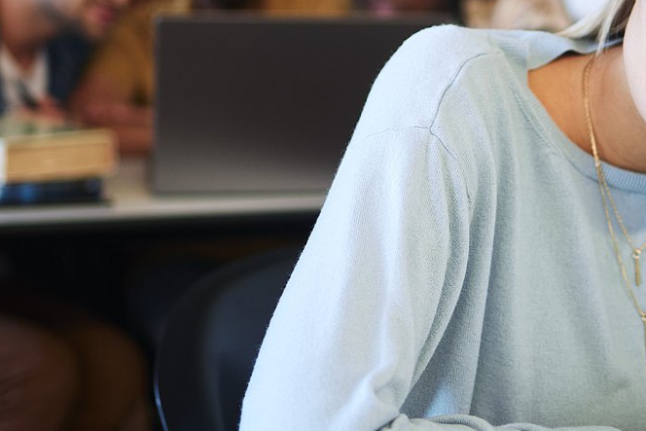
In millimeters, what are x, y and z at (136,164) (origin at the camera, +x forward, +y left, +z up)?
(2241, 350, 97)

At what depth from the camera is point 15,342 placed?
1.92 metres

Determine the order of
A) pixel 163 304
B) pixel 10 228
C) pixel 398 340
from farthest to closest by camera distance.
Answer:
pixel 163 304, pixel 10 228, pixel 398 340

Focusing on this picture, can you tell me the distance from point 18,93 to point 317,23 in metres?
0.75

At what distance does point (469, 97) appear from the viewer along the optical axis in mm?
1000

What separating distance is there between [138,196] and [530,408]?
1053 millimetres

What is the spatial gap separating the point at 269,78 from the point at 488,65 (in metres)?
0.90

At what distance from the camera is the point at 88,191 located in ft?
6.16

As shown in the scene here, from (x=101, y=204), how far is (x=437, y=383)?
0.96 metres

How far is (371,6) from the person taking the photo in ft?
8.98

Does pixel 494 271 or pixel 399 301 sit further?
pixel 494 271

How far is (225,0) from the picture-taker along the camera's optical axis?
9.70 ft

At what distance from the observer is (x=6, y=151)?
185 centimetres

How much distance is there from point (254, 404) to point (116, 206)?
1067mm

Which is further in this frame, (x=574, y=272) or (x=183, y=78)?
(x=183, y=78)

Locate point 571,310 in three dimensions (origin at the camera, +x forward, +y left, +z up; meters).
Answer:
(1.07, -0.23, -0.09)

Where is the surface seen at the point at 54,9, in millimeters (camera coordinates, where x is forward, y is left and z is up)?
(2352, 529, 410)

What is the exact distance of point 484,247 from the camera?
1.00 metres

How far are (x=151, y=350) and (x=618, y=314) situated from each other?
4.09ft

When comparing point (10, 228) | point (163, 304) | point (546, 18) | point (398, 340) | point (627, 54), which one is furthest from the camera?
point (546, 18)

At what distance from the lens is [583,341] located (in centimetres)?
107

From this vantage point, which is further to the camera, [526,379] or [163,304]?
[163,304]

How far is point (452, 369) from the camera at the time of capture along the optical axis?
103cm
